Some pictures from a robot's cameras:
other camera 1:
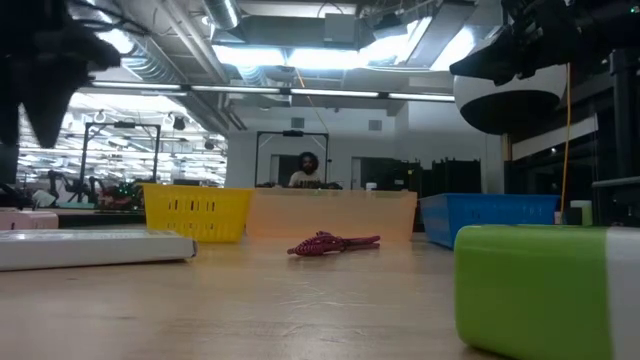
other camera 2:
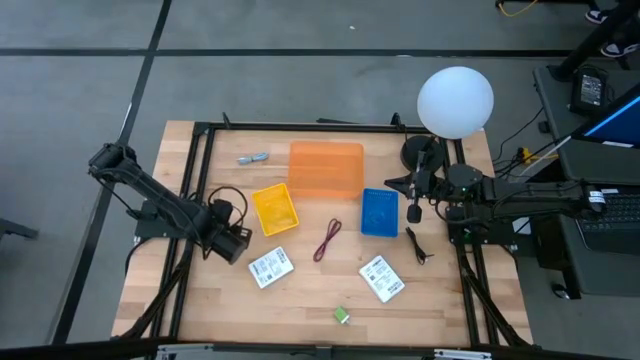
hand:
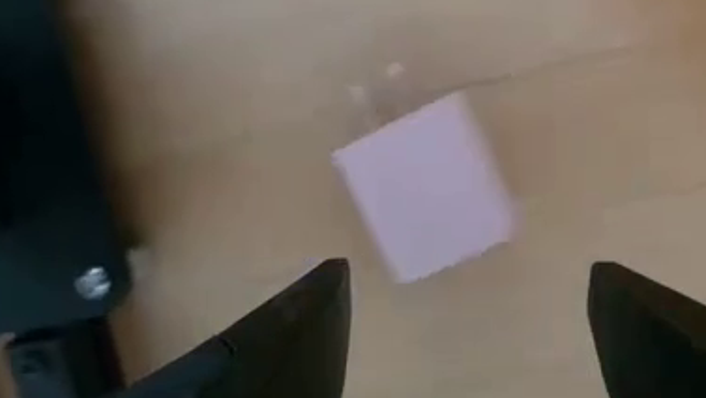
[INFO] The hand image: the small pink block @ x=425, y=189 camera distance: 7 inches
